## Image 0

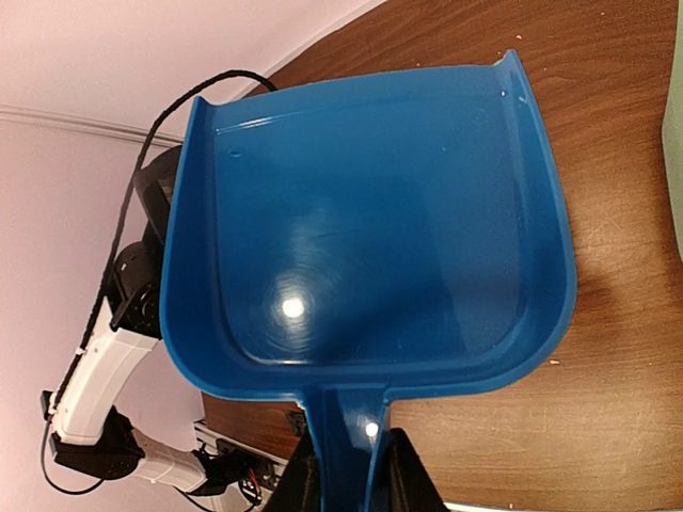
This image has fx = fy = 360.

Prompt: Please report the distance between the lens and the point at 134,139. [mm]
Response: 783 millimetres

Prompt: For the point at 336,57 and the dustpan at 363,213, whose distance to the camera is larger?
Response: the point at 336,57

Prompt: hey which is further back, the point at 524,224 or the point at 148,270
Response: the point at 148,270

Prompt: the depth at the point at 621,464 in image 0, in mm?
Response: 249 millimetres

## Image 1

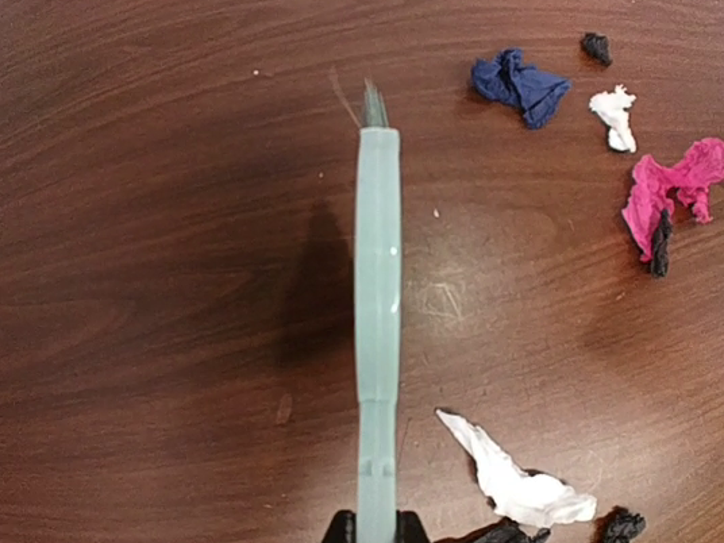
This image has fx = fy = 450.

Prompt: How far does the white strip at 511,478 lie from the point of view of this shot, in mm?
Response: 225 millimetres

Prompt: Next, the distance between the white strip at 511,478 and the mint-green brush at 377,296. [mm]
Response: 186 millimetres

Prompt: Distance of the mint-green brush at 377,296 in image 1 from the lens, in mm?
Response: 97 millimetres

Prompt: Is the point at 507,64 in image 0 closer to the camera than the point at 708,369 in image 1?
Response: yep

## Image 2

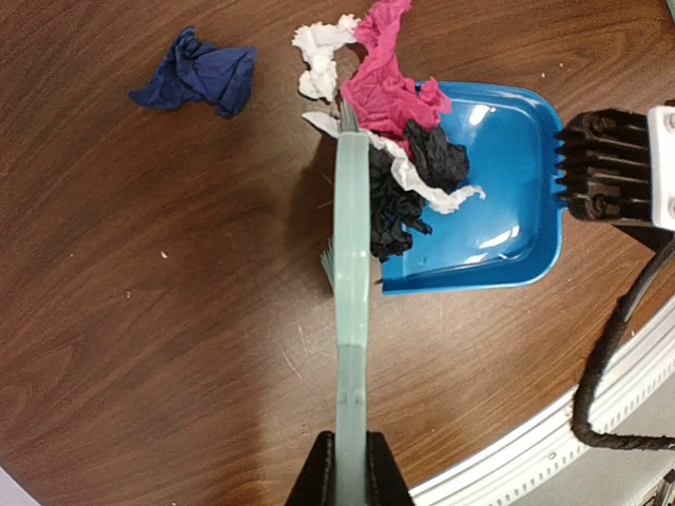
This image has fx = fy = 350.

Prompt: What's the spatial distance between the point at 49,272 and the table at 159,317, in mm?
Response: 93 millimetres

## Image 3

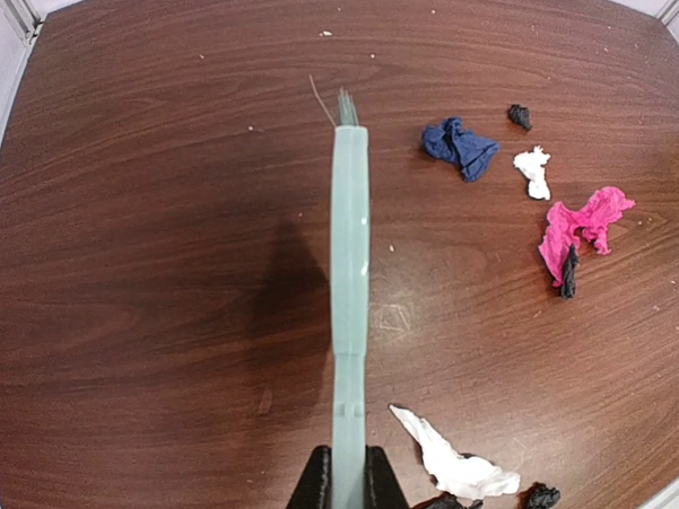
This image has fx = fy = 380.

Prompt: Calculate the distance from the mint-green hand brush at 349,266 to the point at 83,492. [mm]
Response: 281 millimetres

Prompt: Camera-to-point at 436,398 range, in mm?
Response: 248 millimetres

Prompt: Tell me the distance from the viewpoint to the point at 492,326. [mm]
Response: 267 millimetres

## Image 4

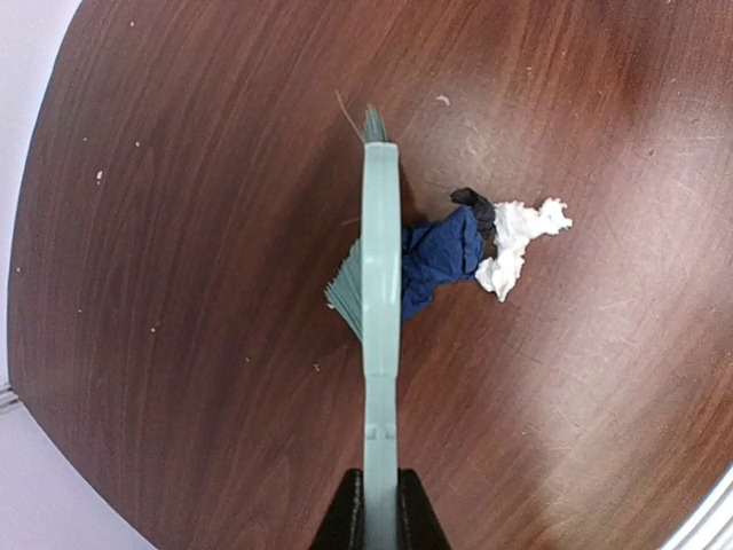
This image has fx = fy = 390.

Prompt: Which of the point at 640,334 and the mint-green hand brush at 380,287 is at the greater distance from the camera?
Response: the point at 640,334

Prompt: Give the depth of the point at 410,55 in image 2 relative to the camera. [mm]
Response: 188 millimetres

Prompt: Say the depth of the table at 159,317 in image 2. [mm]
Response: 209 millimetres

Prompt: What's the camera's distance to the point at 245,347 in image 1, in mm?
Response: 246 millimetres

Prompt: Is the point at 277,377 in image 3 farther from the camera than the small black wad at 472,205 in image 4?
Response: yep

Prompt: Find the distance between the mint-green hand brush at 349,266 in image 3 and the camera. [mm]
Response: 97 millimetres

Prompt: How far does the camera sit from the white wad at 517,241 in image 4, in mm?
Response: 187 millimetres

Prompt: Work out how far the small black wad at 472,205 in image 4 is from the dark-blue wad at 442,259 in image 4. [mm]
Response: 33 millimetres

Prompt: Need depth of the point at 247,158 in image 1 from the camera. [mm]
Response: 269 millimetres

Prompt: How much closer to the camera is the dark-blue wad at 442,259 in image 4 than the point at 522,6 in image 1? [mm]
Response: 118 millimetres

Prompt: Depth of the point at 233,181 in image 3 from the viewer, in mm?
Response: 286 millimetres

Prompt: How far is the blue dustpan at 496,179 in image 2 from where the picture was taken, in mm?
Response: 195 millimetres

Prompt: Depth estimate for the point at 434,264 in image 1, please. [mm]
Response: 258 millimetres

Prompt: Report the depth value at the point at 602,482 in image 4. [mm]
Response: 189 millimetres

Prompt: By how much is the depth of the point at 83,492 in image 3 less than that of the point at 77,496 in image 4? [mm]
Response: 137 millimetres

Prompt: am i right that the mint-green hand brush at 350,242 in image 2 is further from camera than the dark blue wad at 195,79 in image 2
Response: nope

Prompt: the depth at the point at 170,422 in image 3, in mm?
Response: 227 millimetres

